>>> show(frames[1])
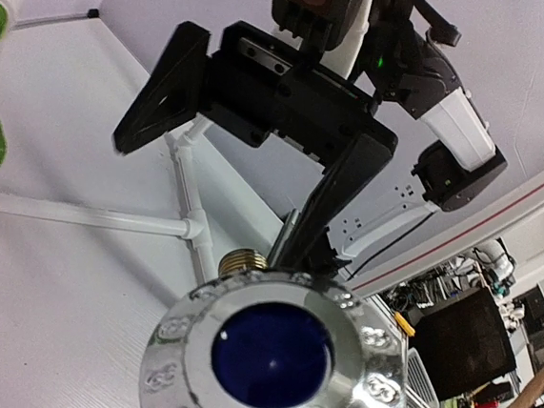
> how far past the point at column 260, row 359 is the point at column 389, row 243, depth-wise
Something like 58.8 cm.
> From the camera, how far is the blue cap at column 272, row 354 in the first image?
Roughly 7.4 cm from the viewpoint.
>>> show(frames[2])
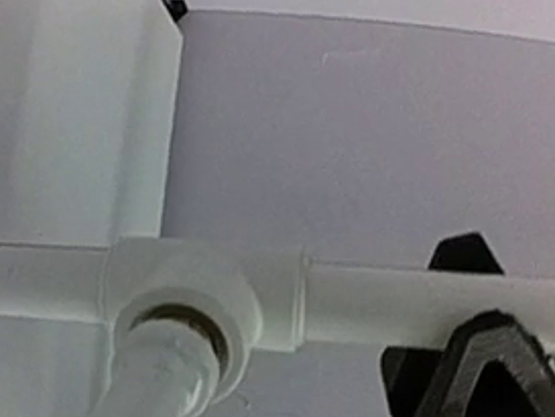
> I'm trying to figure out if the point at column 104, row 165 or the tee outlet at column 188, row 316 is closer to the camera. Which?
The tee outlet at column 188, row 316, by the look of it.
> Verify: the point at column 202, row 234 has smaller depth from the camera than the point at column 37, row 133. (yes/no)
No.
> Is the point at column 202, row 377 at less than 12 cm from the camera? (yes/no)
No.
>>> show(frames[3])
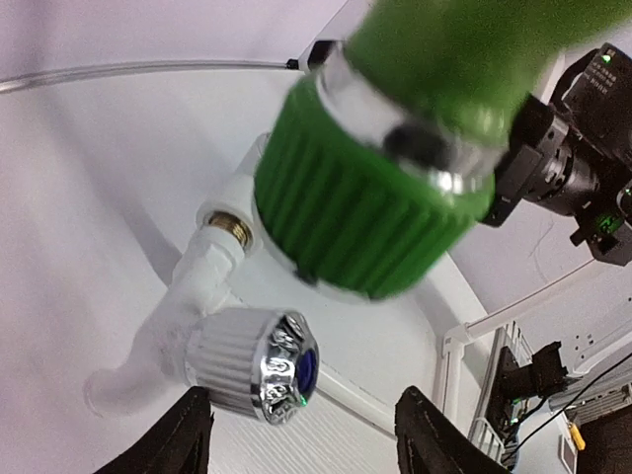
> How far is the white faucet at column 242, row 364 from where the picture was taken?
I'd say 8.6 cm.
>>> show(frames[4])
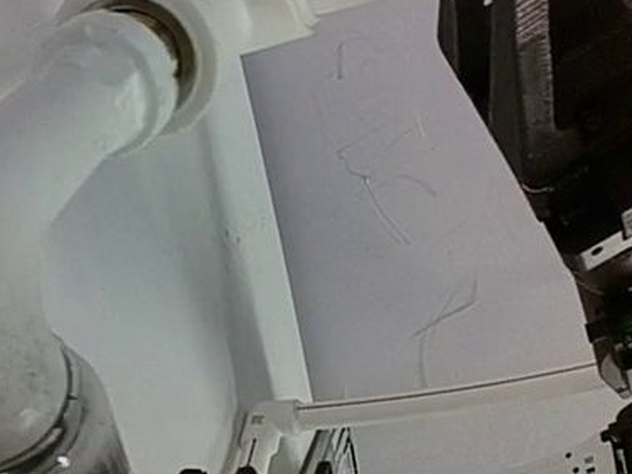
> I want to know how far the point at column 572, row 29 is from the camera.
13.3 cm, roughly.
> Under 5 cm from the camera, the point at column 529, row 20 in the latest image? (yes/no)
No.
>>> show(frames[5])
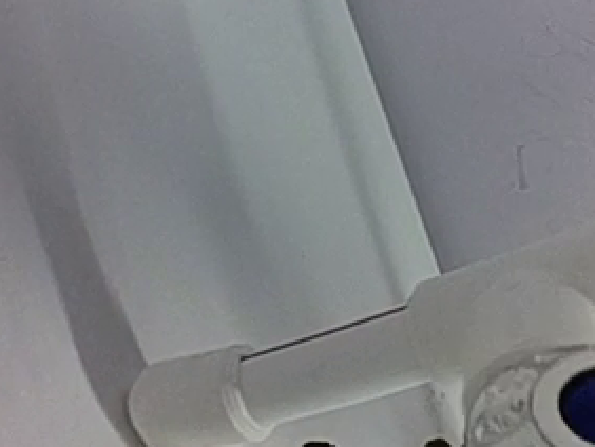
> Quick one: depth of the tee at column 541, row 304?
The tee at column 541, row 304 sits about 17.4 cm away.
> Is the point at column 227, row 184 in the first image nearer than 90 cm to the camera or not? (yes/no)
Yes.
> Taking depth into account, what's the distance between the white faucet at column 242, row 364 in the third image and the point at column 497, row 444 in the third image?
Close to 56.9 cm.
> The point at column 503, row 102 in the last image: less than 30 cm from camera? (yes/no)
No.
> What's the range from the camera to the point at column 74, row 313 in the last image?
24.4 cm, roughly.
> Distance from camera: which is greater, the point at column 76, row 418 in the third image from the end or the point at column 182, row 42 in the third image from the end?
Farther: the point at column 182, row 42 in the third image from the end
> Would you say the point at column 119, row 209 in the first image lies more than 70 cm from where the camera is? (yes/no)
No.
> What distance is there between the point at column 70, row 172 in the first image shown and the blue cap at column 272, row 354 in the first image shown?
Looks like 47.4 cm.
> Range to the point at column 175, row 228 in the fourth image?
The point at column 175, row 228 in the fourth image sits about 42.6 cm away.
